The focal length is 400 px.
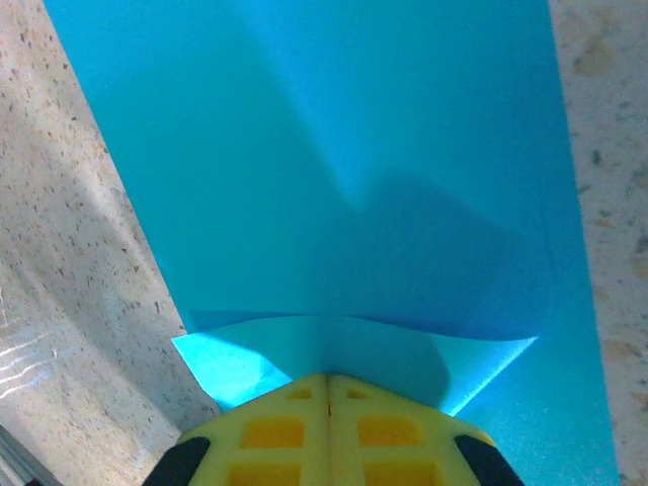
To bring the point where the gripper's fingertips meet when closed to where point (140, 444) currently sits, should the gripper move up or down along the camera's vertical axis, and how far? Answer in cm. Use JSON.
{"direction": "down", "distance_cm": 5.7}

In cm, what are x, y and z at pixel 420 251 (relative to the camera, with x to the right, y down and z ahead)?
(1.7, 0.1, 7.0)

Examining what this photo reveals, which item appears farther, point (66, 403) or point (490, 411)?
point (66, 403)

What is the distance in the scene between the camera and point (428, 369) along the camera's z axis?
0.076m

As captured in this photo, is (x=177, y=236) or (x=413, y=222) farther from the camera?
(x=177, y=236)

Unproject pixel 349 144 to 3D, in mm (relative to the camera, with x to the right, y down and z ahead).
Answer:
(4, -18, 71)

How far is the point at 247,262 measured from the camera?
0.099 m

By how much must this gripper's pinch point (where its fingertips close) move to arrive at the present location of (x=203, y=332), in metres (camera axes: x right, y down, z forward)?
(-0.039, -0.009, 0.028)

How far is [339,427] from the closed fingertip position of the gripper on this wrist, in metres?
0.027

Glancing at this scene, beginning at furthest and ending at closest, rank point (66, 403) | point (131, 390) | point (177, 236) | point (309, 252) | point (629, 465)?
1. point (66, 403)
2. point (131, 390)
3. point (177, 236)
4. point (309, 252)
5. point (629, 465)

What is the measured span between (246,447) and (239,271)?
0.148ft

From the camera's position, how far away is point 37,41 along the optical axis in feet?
0.402

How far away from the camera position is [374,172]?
0.070 metres

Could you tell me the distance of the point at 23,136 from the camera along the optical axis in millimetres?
150

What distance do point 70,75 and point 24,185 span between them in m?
0.074

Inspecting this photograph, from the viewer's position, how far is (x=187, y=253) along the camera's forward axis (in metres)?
0.112

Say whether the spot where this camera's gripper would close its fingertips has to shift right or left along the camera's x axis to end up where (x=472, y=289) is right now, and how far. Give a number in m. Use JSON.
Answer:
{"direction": "right", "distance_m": 0.023}

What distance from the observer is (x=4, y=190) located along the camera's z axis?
182 mm

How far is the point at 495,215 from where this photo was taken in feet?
0.196

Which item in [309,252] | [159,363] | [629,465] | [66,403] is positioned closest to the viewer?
[629,465]

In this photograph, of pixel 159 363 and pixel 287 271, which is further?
pixel 159 363

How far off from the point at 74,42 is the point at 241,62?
0.065 metres

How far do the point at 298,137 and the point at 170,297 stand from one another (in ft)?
0.240

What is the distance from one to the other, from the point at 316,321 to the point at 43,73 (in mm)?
121

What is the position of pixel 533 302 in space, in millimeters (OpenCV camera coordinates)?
(32, 8, 61)

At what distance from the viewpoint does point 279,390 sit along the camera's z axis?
8.1cm

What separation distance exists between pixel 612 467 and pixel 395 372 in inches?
1.47
